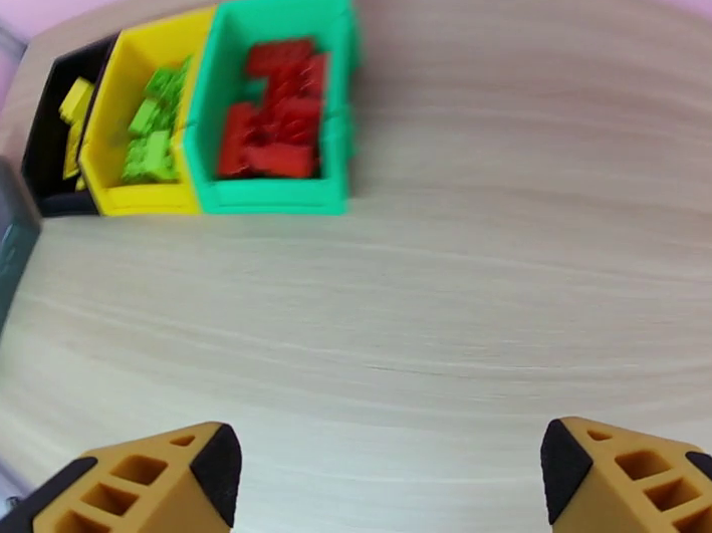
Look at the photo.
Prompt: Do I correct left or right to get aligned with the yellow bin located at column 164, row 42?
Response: From what I can see, left.

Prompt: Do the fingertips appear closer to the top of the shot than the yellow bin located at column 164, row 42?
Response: No.

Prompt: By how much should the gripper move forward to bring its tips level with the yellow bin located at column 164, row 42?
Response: 33.1 cm forward.

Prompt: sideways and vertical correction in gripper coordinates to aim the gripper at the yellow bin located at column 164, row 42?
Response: The gripper should go 21.9 cm left and 10.2 cm up.

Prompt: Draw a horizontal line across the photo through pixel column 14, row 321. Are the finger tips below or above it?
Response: In the photo, the finger tips are below pixel column 14, row 321.

